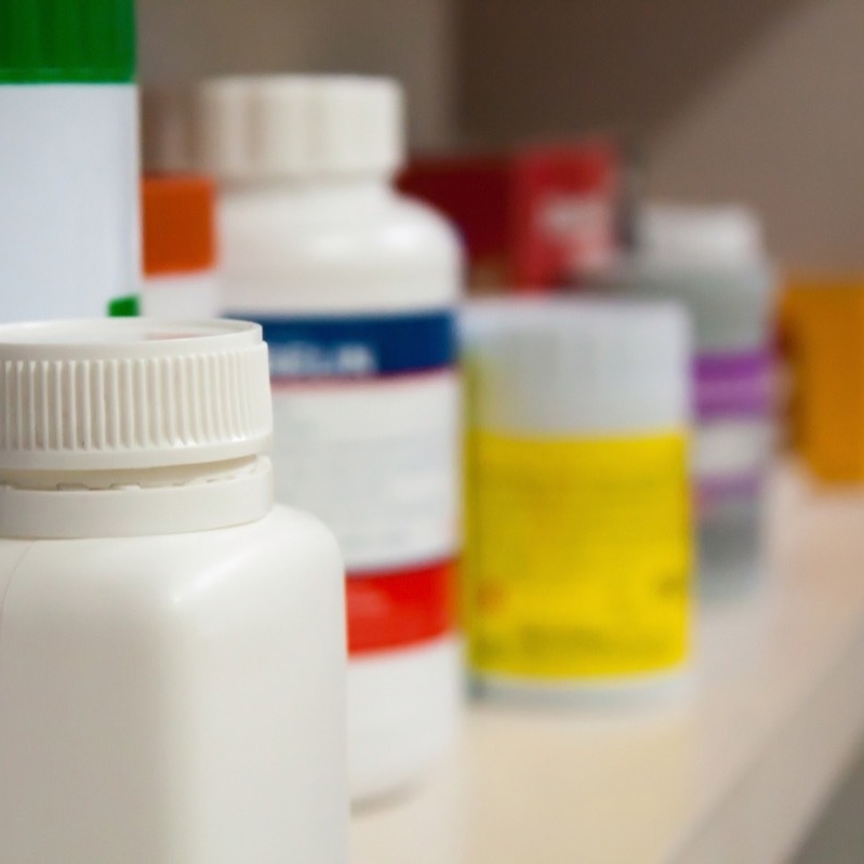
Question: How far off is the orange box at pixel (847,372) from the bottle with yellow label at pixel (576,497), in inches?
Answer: 10

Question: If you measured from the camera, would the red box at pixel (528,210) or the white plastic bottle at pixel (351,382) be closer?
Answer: white plastic bottle

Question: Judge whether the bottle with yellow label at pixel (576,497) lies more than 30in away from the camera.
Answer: No.

